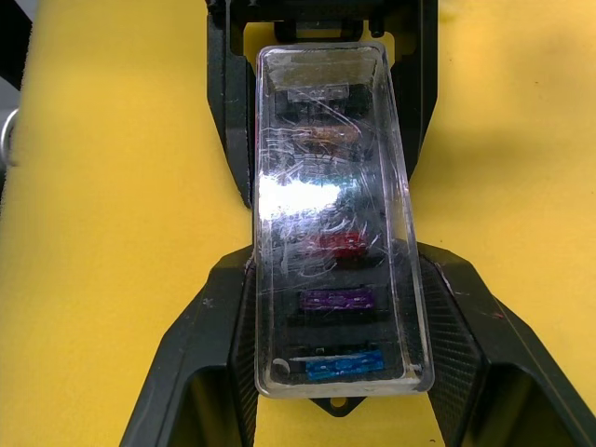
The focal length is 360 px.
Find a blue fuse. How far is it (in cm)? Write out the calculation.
Location: (369, 360)
Edges: (306, 372), (382, 359)
Size in pixels = √((382 - 306)² + (372 - 359)²) = 77 px
Real size ≈ 1.8 cm
Depth = focal length · real size / size in pixels = 360 · 1.8 / 77 = 8.4 cm
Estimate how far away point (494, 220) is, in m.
0.13
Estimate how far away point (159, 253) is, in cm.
12.8
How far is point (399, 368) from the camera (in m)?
0.08
